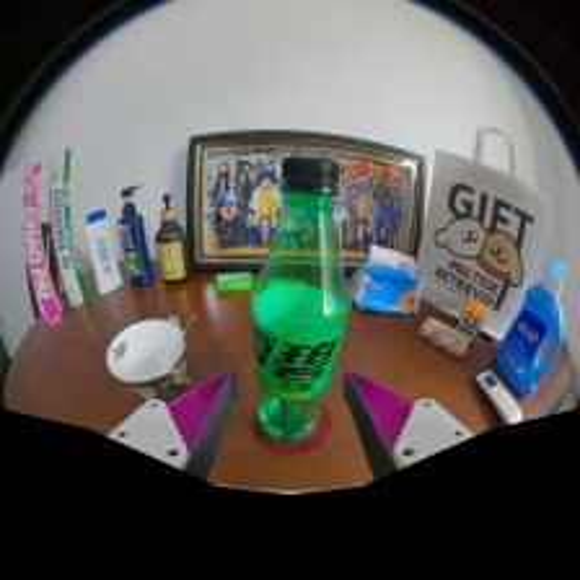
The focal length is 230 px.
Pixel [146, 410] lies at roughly 8.2 cm from the camera.
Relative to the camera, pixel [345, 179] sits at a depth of 49.9 cm.
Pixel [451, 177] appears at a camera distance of 34.2 cm.
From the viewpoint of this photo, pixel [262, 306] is 12.7 cm away.
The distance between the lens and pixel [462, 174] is 31.8 cm.
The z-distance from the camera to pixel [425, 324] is 37.0 cm.
